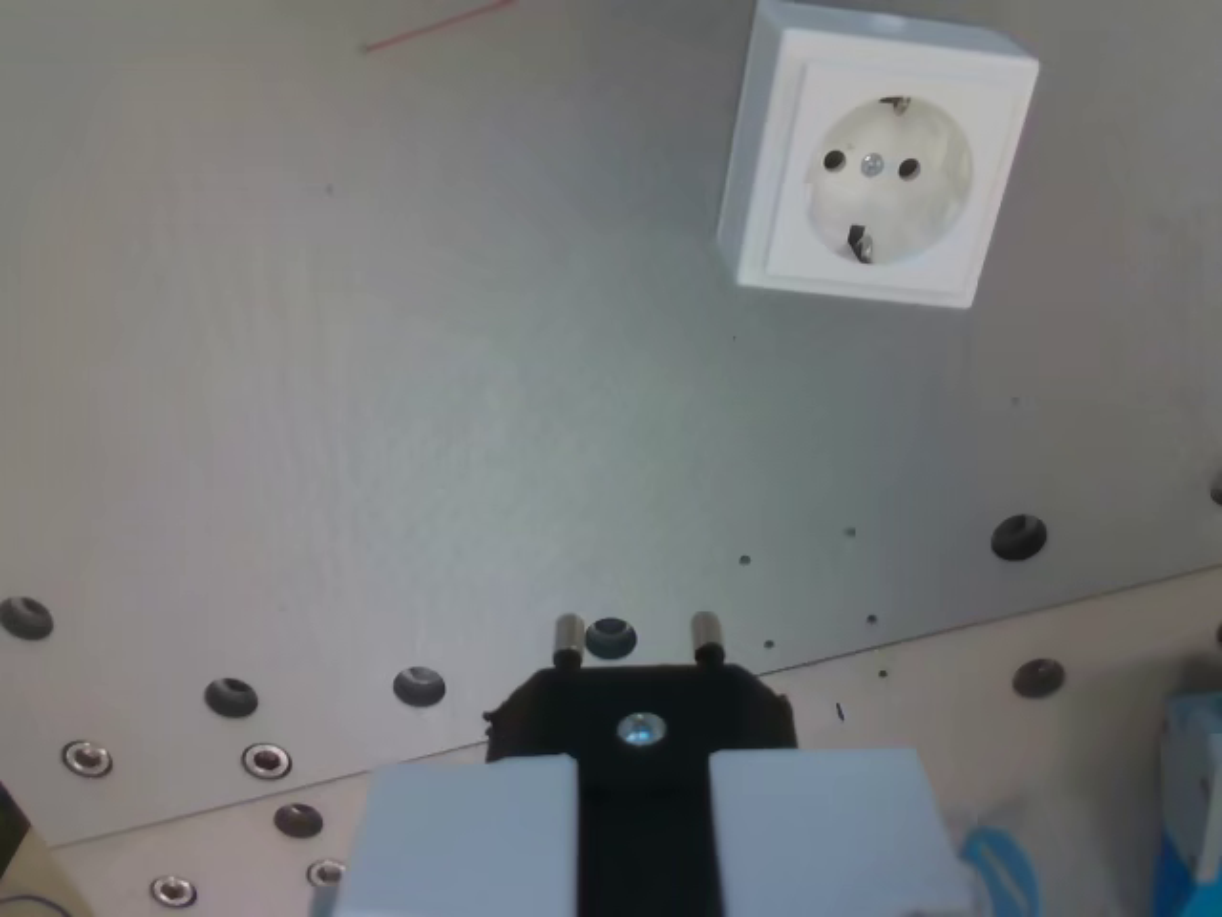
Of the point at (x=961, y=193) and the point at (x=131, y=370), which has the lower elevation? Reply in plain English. It's the point at (x=131, y=370).
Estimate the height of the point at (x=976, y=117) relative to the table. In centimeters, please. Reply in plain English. It's 5.1 cm up.
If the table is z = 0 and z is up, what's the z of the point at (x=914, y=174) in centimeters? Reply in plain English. It's 3.4 cm up.
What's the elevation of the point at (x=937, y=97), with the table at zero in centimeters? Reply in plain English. Its height is 5.1 cm.
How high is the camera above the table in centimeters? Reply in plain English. The camera is at 32.6 cm.
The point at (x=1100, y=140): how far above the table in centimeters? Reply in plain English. Its height is 0.0 cm.
